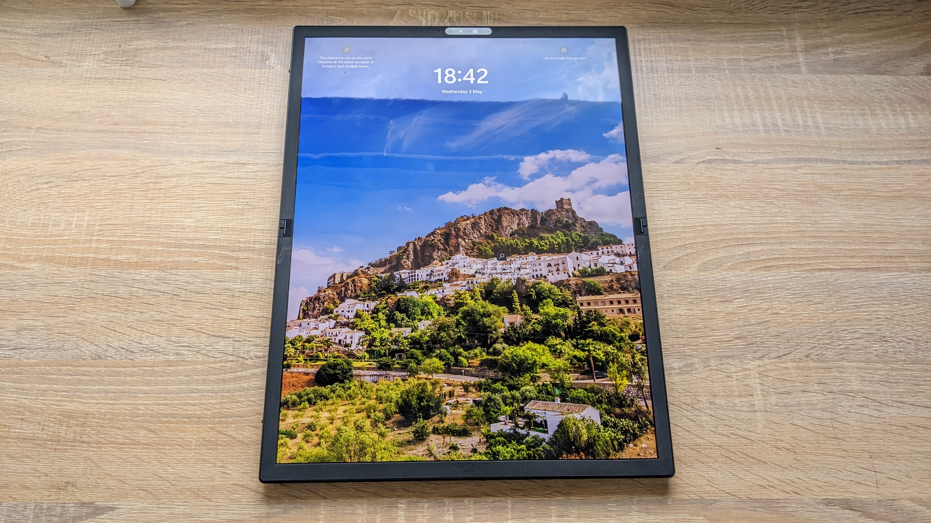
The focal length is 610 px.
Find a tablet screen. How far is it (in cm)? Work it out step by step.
Location: (463, 257)
Edges: (456, 41), (471, 458)
Span in the image = √((471 - 456)² + (458 - 41)²) = 417 px
Physical span ≈ 33.5 cm
Distance = focal length × physical span / span in the image = 610 × 33.5 / 417 = 49.0 cm
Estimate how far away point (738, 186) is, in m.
0.53
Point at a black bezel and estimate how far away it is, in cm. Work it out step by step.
Location: (467, 465)
Edges: (445, 26), (463, 476)
Span in the image = √((463 - 445)² + (476 - 26)²) = 450 px
Physical span ≈ 33.9 cm
Distance = focal length × physical span / span in the image = 610 × 33.9 / 450 = 46.0 cm
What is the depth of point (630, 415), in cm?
46.2
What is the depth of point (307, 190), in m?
0.50
